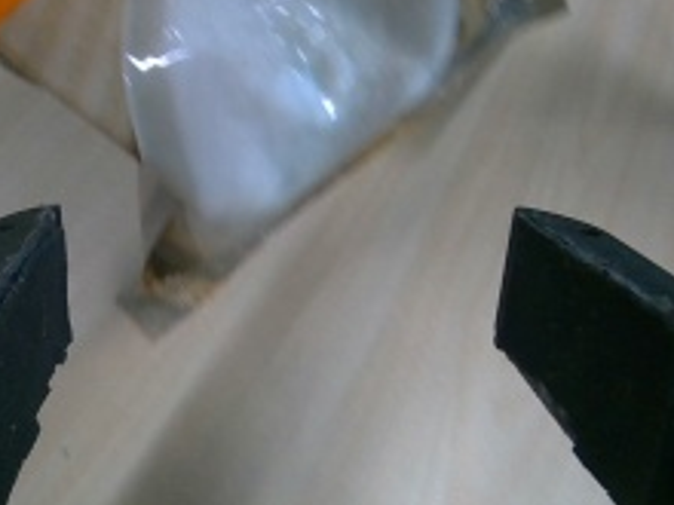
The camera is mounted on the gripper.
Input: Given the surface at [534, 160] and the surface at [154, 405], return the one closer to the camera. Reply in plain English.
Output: The surface at [154, 405] is closest.
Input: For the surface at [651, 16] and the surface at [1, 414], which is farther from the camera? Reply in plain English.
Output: The surface at [651, 16] lies farther out.
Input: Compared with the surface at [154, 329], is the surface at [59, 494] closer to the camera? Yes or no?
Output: Yes
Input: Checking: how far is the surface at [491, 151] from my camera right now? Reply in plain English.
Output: Estimated at 241 mm.
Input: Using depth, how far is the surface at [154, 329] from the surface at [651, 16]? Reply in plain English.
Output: Close to 296 mm.
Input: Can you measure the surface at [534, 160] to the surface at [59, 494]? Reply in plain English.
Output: That's roughly 188 mm.
